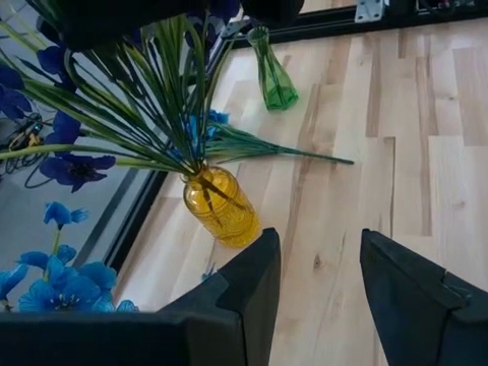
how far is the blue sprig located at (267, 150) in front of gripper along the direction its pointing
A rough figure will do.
Approximately 16 inches.

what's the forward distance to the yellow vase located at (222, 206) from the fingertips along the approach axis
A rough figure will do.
Approx. 10 inches.

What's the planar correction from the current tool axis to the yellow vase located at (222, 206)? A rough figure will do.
Move the gripper 4 inches left and 4 inches down.

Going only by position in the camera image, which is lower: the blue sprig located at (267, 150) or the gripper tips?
In the camera image, the gripper tips appear lower than the blue sprig located at (267, 150).

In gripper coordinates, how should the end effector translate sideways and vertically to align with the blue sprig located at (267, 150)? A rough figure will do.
The alignment correction needed for the blue sprig located at (267, 150) in the gripper's frame is 2 inches left and 3 inches down.

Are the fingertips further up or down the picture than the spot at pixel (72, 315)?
The fingertips are further up in the picture.

